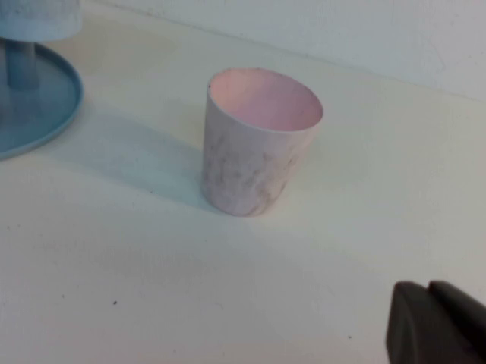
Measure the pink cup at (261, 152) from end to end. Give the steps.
Physical size ≈ 10.3 cm
Edges: (257, 214), (267, 71)
Size in the image = sqrt((267 - 257)^2 + (214 - 71)^2) = 143 px
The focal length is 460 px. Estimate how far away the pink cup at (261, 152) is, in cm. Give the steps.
Depth = focal length * physical size / size in the image = 460 * 10.3 / 143 = 33.1 cm
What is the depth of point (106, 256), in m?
0.28
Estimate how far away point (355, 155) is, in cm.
44.5
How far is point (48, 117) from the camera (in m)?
0.37
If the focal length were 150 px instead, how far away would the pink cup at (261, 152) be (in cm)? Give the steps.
Depth = focal length * physical size / size in the image = 150 * 10.3 / 143 = 10.8 cm
